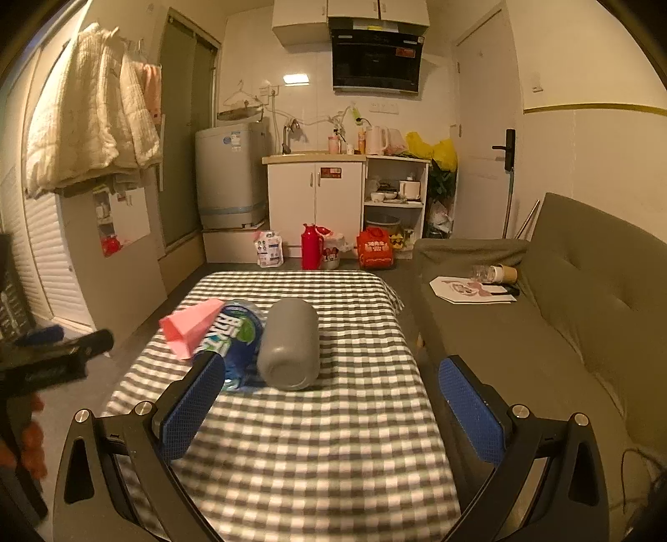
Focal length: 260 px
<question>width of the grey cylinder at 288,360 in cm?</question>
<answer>6.4 centimeters</answer>
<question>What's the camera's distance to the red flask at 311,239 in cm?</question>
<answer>159.4 centimeters</answer>
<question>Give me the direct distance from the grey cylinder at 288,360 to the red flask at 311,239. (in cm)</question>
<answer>138.5 centimeters</answer>
